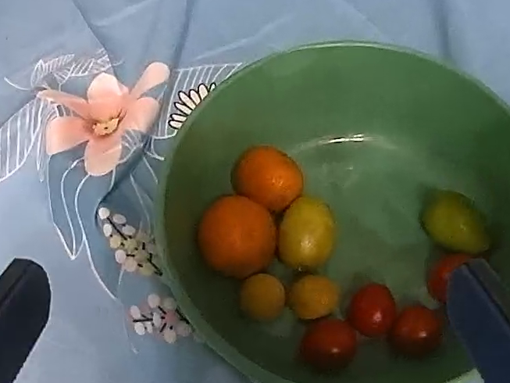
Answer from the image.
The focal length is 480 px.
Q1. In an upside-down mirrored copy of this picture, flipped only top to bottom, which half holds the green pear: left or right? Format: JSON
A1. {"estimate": "right"}

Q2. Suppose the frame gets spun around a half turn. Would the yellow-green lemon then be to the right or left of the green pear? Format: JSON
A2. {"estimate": "right"}

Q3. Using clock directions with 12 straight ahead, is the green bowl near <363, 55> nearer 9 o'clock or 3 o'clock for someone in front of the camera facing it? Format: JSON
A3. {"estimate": "9 o'clock"}

